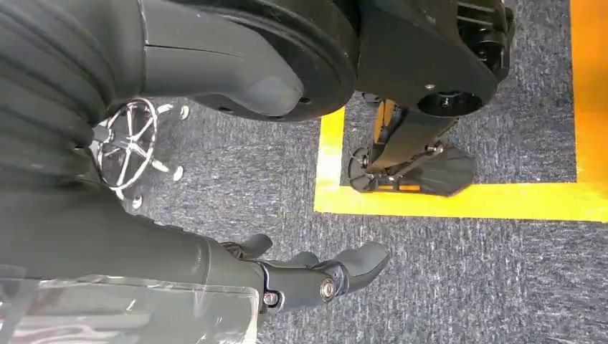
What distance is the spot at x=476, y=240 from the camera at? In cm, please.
about 53.5 centimetres

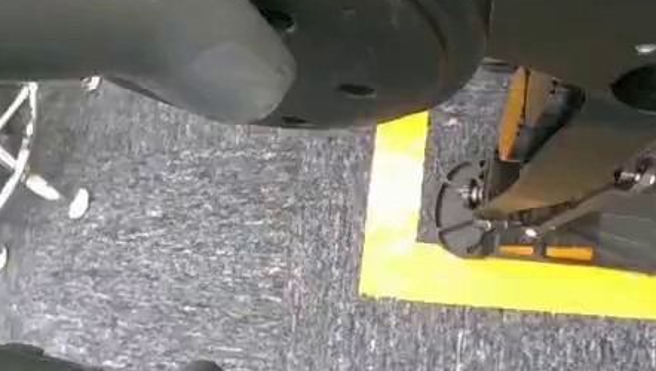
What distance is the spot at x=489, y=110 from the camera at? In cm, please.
about 66.6 centimetres

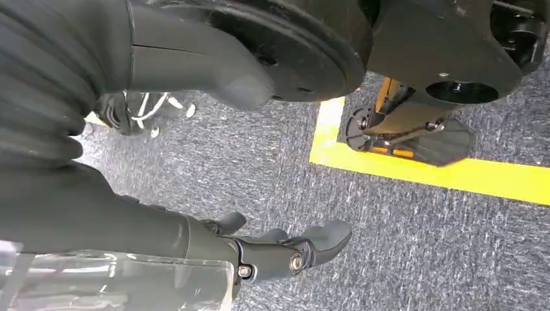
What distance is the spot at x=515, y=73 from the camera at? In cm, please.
about 17.4 centimetres

